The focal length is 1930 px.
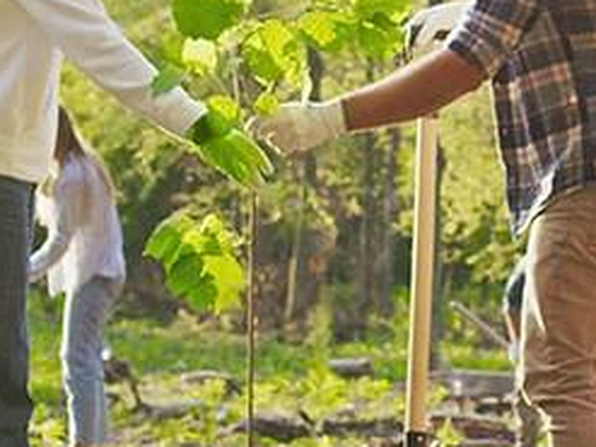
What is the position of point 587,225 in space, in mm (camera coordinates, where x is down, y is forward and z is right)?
(5, 3971, 600)

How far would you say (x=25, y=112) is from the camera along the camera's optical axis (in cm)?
400

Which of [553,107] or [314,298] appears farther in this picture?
[314,298]

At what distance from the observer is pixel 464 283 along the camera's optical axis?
28287 millimetres

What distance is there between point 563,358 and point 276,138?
0.76 metres

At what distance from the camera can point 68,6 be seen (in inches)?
152

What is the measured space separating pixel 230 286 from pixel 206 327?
637 inches

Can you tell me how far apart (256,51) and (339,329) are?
15535 millimetres

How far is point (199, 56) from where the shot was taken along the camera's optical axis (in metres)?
3.95

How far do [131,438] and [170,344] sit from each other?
374 inches

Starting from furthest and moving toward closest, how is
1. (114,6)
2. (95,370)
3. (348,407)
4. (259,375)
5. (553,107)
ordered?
(114,6) > (259,375) > (348,407) > (95,370) > (553,107)

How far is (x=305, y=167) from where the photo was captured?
18378mm

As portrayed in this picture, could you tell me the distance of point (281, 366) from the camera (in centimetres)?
1586

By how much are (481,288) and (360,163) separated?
27.8 ft

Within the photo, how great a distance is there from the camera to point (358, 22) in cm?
397

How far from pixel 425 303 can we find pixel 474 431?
5.18 m

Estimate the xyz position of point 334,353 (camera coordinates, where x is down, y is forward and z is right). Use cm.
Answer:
(116, 1714, 32)

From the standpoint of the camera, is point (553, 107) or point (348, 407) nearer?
point (553, 107)

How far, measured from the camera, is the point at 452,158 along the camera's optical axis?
1914 centimetres

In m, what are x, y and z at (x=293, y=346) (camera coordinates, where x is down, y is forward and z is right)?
(1.15, 18.13, -0.04)

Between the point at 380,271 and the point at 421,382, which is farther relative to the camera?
the point at 380,271

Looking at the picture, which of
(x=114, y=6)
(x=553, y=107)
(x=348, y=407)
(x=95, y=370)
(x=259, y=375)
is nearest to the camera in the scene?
(x=553, y=107)

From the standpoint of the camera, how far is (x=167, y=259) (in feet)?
13.8
